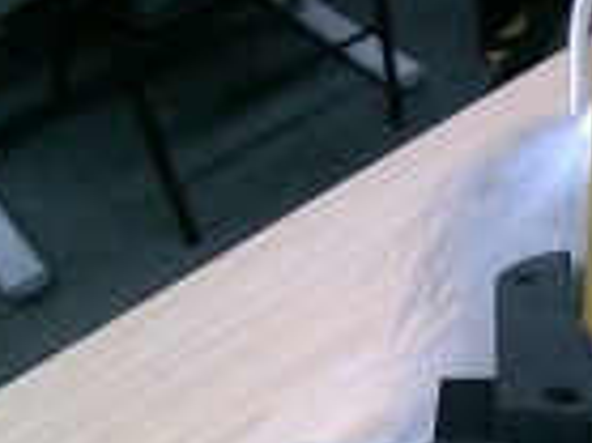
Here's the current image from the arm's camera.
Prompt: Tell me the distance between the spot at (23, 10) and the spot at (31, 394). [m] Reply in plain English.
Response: My estimate is 1.8 metres.

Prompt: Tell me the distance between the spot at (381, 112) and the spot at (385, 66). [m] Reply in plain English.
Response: My estimate is 0.1 metres.

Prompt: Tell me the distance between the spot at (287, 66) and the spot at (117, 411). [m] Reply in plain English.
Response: My estimate is 1.5 metres.

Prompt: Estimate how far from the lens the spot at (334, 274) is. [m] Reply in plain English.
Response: Roughly 0.5 metres from the viewpoint.

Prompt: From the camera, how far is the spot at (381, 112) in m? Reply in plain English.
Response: Its depth is about 1.8 metres.

